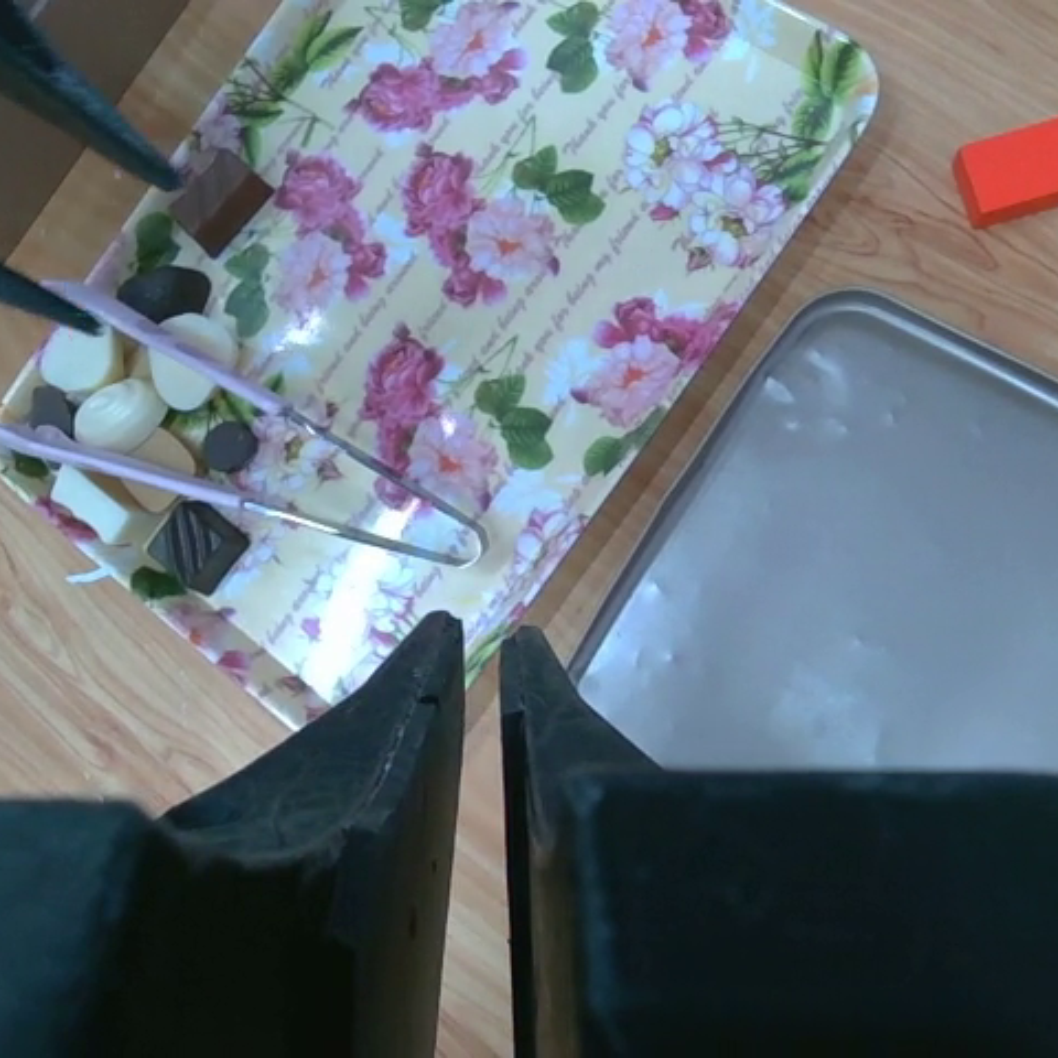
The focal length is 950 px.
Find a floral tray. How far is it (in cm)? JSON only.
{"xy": [549, 166], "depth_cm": 33.9}
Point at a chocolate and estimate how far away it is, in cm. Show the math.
Location: (199, 545)
Edges: (166, 520), (228, 570)
Apparent size = sqrt((228 - 166)**2 + (570 - 520)**2) = 80 px
Physical size ~ 2.8 cm
Depth = focal length * physical size / apparent size = 950 * 2.8 / 80 = 33.2 cm
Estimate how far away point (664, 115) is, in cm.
33.4
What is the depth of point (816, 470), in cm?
30.7
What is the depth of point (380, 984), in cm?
7.6
